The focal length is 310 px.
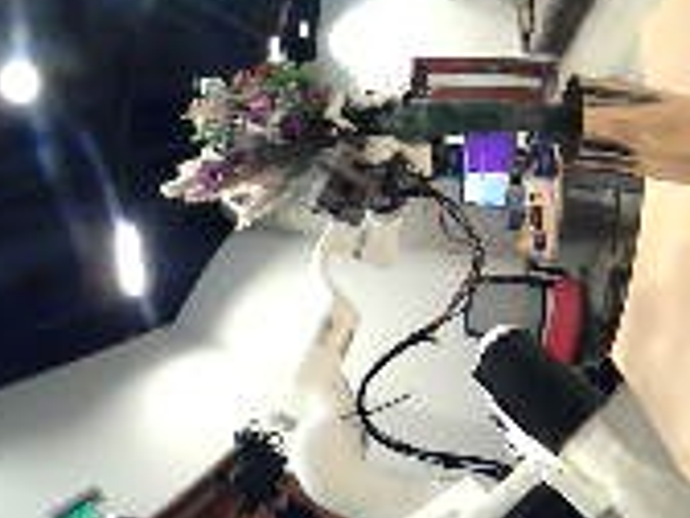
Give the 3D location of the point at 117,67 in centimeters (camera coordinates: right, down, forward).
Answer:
(-192.4, -151.5, 191.5)

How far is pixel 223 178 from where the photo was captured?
0.356 m

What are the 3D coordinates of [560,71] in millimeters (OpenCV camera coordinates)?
(2358, -1981, 2544)

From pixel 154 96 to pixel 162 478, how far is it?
2.974 metres

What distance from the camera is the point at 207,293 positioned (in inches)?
125.68

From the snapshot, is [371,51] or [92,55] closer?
[92,55]

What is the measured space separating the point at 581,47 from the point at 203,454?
170.48 inches

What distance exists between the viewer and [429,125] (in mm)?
307

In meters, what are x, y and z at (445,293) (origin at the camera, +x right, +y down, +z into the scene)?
(0.826, 0.300, 2.502)

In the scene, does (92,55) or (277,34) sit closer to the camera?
(92,55)

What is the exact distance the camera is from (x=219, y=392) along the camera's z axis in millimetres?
2258

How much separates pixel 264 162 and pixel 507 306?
186.8cm

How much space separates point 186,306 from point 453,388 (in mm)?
2706

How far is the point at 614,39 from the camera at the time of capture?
133.5 centimetres

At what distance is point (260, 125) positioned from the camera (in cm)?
34.0

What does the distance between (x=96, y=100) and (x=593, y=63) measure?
405.5cm

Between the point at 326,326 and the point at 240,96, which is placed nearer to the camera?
the point at 240,96

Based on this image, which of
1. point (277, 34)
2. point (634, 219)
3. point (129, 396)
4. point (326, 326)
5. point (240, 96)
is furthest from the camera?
point (277, 34)

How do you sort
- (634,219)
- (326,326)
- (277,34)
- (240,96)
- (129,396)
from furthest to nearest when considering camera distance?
(277,34) > (129,396) > (634,219) > (326,326) > (240,96)

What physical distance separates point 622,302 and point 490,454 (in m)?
1.242

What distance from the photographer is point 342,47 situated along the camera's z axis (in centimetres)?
366.7

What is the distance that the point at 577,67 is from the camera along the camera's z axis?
210.0 centimetres

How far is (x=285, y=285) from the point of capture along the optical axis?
9.935 ft
